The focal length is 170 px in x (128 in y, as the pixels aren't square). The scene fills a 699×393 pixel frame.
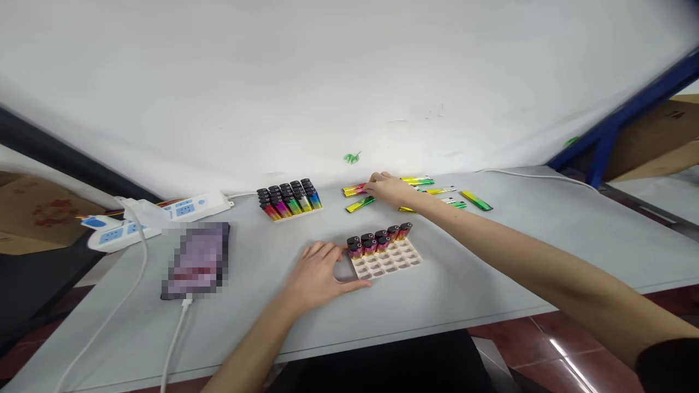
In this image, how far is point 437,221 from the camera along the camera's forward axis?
287 millimetres

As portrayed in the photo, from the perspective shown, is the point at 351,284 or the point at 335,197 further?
the point at 335,197

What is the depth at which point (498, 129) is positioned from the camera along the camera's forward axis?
16.29 inches

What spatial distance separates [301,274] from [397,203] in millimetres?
222

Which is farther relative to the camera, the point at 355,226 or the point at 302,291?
the point at 355,226

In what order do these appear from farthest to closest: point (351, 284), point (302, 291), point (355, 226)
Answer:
point (355, 226) → point (351, 284) → point (302, 291)

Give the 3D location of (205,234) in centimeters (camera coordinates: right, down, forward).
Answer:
(-30.5, 10.4, 36.0)

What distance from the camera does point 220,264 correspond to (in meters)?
0.314

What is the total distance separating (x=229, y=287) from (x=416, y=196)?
1.315 feet

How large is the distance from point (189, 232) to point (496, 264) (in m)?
0.524

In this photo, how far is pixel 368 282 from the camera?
276 mm

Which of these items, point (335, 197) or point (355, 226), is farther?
point (335, 197)

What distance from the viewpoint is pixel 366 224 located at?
1.230 ft

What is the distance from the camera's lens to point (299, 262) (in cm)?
28.4

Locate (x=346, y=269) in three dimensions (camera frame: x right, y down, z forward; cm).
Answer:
(-1.2, 17.0, 31.0)

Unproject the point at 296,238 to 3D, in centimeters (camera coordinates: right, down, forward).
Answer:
(-11.8, 11.4, 36.4)

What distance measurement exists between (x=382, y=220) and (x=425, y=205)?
4.52 inches

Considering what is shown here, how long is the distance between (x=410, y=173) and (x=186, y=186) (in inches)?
23.77

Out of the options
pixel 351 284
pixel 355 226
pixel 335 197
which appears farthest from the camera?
pixel 335 197

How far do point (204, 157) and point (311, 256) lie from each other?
1.426ft

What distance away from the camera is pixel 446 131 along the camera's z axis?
15.35 inches

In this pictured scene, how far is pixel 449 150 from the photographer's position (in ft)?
1.435

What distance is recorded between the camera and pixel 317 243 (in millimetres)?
308
